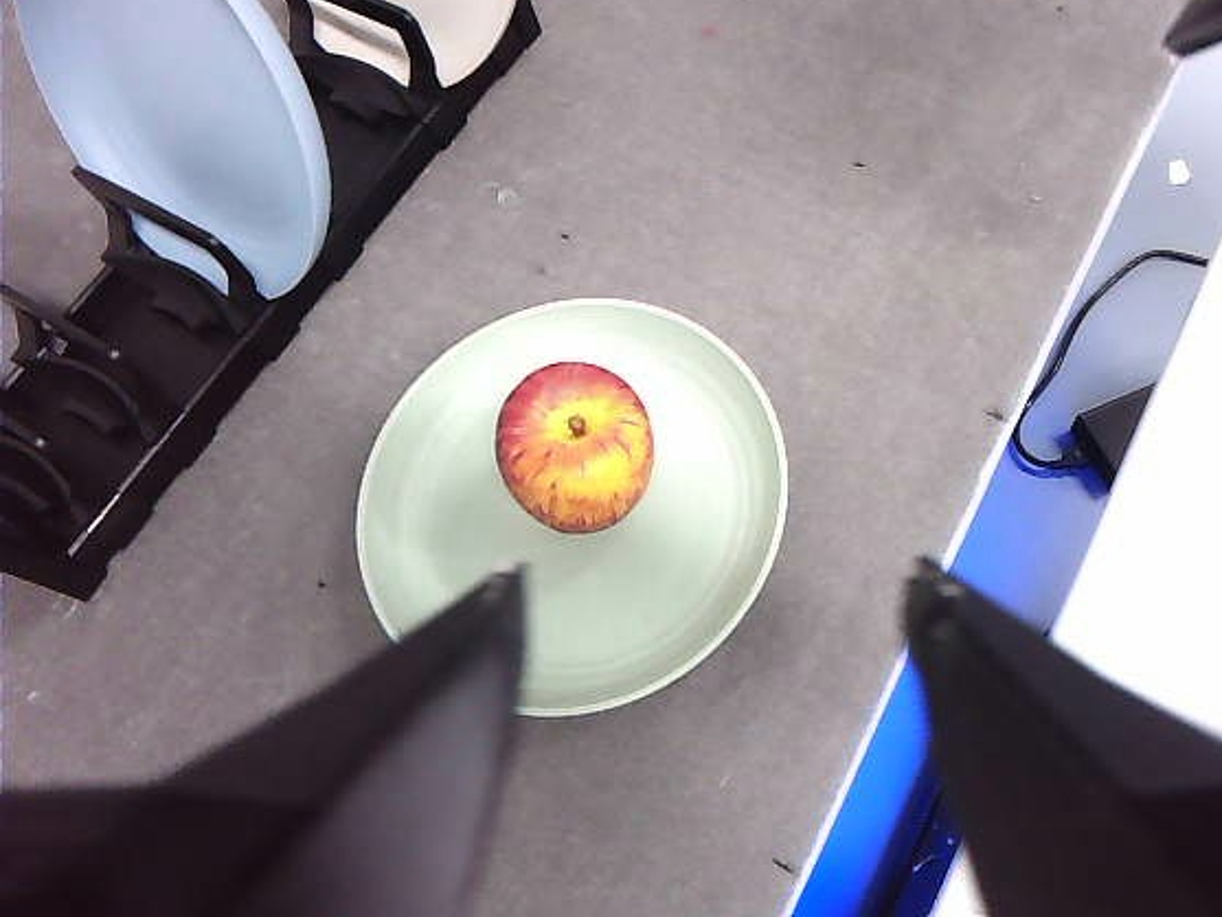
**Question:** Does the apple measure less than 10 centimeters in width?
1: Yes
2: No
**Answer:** 1

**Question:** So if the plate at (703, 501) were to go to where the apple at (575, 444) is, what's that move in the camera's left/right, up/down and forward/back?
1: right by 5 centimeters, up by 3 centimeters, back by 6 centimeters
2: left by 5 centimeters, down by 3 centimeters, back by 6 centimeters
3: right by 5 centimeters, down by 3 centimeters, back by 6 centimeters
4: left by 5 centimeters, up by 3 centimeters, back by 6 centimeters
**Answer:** 4

